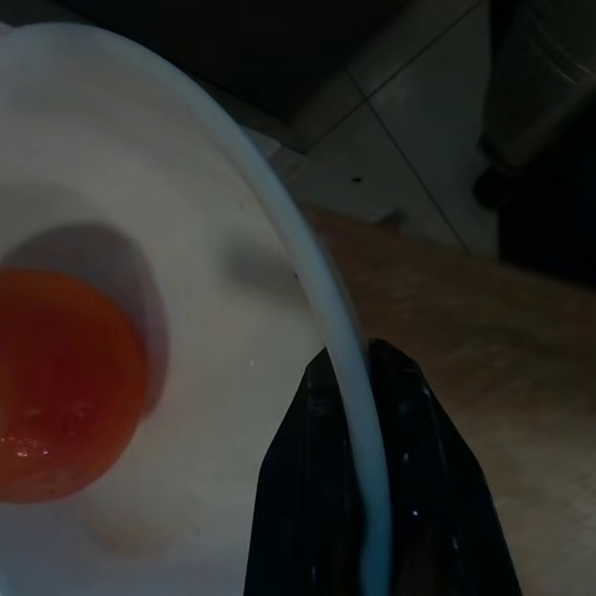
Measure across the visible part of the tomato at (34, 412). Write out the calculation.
Physical size ≈ 6.0 cm
Edges: (34, 271), (34, 501)
Size in pixels = 501 - 271 = 230 px
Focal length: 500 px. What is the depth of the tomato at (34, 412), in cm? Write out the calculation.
Distance from the camera = focal length * physical size / size in pixels = 500 * 6.0 / 230 = 13.0 cm
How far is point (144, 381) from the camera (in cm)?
14.5
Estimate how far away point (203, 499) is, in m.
0.142
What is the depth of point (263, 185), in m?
0.075
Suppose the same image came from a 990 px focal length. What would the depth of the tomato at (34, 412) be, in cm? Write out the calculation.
Distance from the camera = focal length * physical size / size in pixels = 990 * 6.0 / 230 = 25.8 cm
